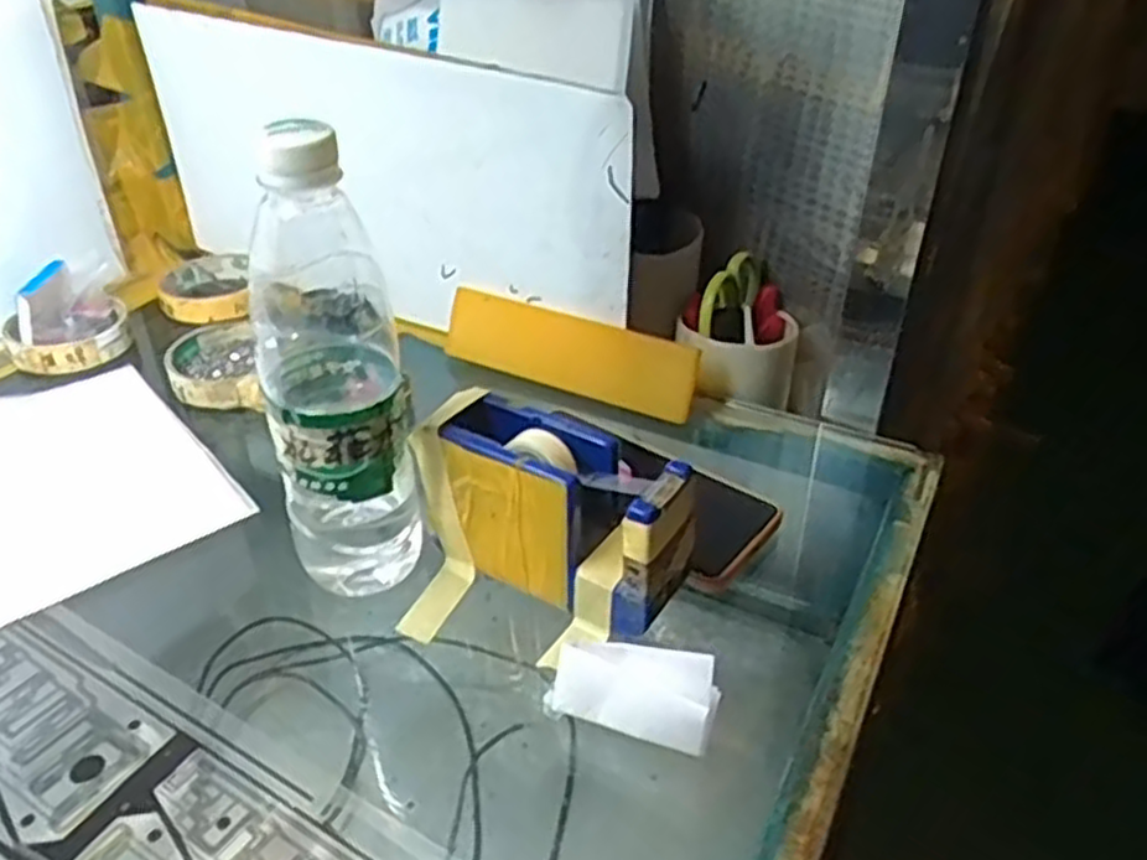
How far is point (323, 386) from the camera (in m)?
0.383
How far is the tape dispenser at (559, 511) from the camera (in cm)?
44.1
